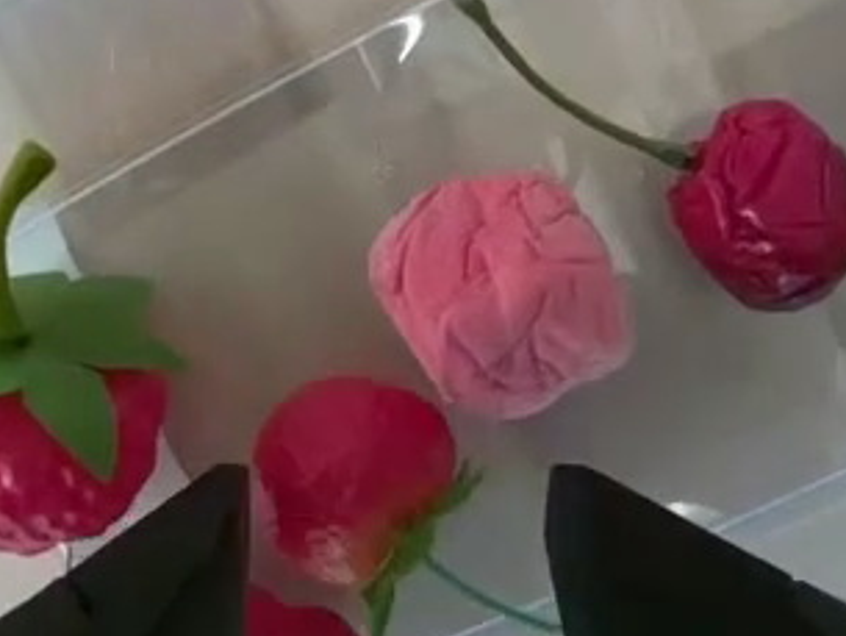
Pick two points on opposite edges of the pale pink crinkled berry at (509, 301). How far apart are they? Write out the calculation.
Actual span ≈ 3.0 cm
Opposite edges: (441, 183), (563, 396)
Span in pixels = √((563 - 441)² + (396 - 183)²) = 245 px
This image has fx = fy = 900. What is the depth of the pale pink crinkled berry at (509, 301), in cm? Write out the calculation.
Distance = focal length · actual span / span in pixels = 900 · 3.0 / 245 = 11.0 cm
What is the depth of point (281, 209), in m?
0.12
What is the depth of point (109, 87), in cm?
12.2
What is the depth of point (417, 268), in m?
0.11
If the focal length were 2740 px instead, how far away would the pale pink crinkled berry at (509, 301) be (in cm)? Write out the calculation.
Distance = focal length · actual span / span in pixels = 2740 · 3.0 / 245 = 33.6 cm
